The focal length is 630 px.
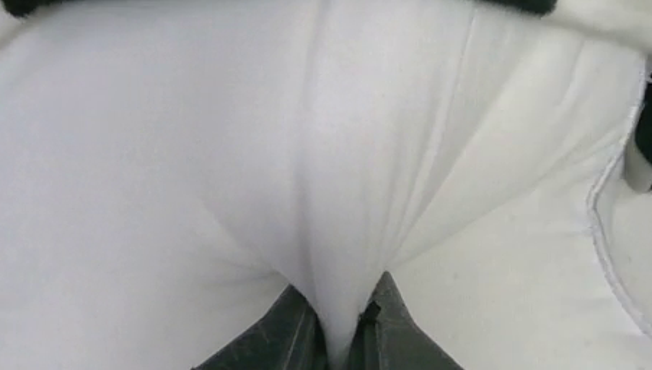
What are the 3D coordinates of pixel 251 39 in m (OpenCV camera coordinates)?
(-0.028, -0.055, 0.241)

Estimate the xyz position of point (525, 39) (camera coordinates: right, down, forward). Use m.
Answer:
(0.083, -0.060, 0.254)

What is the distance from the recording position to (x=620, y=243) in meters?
0.432

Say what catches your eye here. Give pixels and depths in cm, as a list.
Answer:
- white pillow fabric (339, 217): 22.7 cm

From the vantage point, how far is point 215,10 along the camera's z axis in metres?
0.244

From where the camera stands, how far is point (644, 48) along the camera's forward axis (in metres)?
0.259

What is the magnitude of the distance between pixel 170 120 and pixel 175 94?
0.41 inches

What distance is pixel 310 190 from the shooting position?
228 millimetres

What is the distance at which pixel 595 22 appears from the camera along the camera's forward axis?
25.3cm

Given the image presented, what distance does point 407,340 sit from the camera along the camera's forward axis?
95 mm

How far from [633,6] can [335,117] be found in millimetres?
135

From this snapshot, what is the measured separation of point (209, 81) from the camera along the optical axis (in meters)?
0.245

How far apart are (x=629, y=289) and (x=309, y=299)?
385 mm

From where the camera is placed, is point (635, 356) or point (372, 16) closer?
point (372, 16)

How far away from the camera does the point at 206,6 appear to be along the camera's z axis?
24.5 centimetres

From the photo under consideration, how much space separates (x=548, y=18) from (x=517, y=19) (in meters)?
0.014

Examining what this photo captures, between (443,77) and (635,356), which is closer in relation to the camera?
(443,77)
